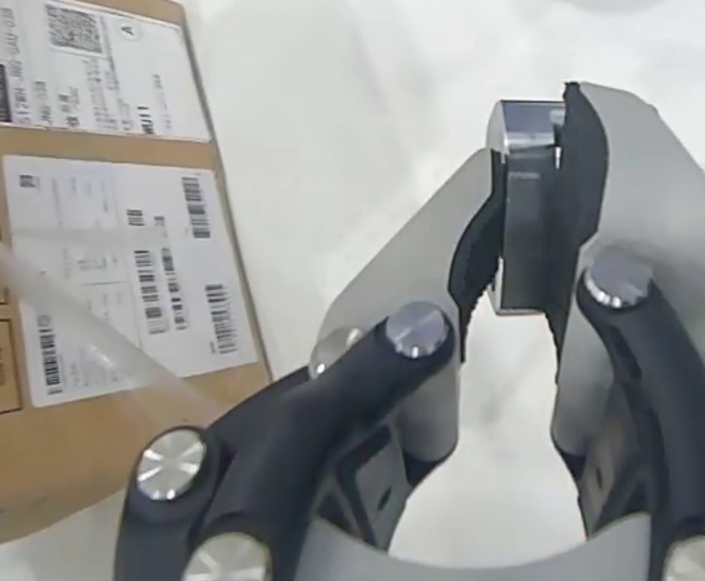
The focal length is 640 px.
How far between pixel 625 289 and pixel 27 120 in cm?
28.4

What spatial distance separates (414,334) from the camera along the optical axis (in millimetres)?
86

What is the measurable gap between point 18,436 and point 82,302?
5.4cm

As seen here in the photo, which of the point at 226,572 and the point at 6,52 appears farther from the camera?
the point at 6,52

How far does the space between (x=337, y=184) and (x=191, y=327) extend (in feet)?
0.298

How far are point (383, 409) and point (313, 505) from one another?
0.014 m

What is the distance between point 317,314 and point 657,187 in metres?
0.221

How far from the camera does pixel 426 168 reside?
254mm

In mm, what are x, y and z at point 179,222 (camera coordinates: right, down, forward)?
(-84, -34, 328)

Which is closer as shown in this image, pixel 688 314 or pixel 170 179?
pixel 688 314

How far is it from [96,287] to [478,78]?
0.178 meters

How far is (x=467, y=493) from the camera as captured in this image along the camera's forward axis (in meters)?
0.249

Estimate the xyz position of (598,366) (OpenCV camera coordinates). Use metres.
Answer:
(0.032, 0.011, 0.085)

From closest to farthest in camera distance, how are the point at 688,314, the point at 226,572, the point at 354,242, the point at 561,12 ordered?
the point at 226,572 → the point at 688,314 → the point at 561,12 → the point at 354,242

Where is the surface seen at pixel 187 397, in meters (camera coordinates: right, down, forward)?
(-0.069, 0.042, 0.302)

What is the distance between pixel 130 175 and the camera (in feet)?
1.041

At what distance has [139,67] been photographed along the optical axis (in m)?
0.339

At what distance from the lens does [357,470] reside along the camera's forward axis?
84 millimetres

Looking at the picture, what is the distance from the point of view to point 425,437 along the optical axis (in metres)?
0.092

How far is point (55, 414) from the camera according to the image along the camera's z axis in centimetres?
26.4

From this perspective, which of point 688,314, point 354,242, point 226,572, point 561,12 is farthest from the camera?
point 354,242

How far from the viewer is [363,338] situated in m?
0.088

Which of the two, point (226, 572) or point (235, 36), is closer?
point (226, 572)
